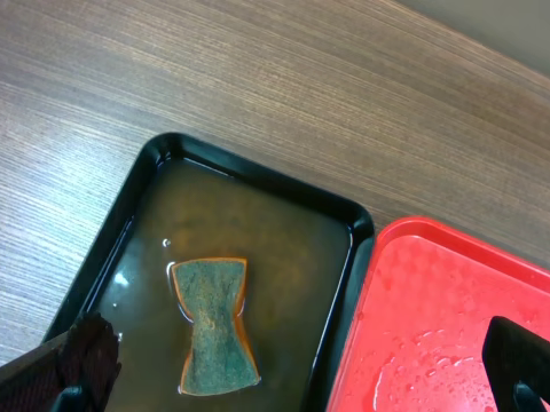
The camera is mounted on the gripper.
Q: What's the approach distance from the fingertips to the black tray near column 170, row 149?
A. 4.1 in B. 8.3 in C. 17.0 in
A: B. 8.3 in
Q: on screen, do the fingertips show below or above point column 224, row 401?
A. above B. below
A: A. above
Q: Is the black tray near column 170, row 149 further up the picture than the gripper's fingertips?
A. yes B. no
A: A. yes
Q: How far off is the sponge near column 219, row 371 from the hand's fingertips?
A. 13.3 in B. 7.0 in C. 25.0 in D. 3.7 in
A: B. 7.0 in
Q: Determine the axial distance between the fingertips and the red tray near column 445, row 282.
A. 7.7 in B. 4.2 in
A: A. 7.7 in
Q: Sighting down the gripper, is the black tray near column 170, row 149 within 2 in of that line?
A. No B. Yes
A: A. No
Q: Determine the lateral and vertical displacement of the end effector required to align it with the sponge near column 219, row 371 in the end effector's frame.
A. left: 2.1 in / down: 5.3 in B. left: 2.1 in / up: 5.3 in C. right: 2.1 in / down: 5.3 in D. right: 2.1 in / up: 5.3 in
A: A. left: 2.1 in / down: 5.3 in
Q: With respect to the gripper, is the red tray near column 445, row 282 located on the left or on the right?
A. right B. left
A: A. right
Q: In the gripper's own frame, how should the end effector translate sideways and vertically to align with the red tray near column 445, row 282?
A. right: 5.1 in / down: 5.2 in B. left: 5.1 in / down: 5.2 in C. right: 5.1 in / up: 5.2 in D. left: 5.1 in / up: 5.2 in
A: A. right: 5.1 in / down: 5.2 in
